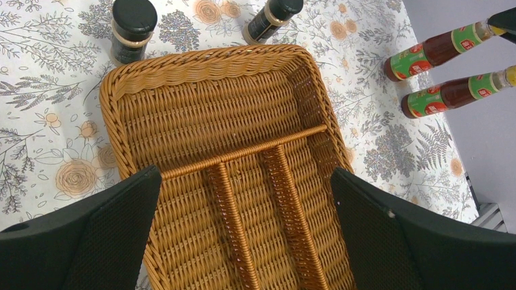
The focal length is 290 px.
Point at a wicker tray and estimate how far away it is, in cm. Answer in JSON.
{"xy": [218, 114], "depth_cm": 40.3}
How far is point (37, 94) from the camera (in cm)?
31.7
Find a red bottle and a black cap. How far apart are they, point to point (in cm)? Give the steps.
Red bottle: pixel (451, 94), depth ≈ 51.2 cm
Black cap: pixel (134, 9), depth ≈ 27.8 cm
Offset across the image ≈ 47.1 cm
Depth offset = 51.2 - 27.8 = 23.4 cm
Distance = √(offset across the image² + depth offset²) = √(47.1² + 23.4²) = 52.6 cm
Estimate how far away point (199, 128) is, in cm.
38.8
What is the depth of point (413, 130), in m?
0.605
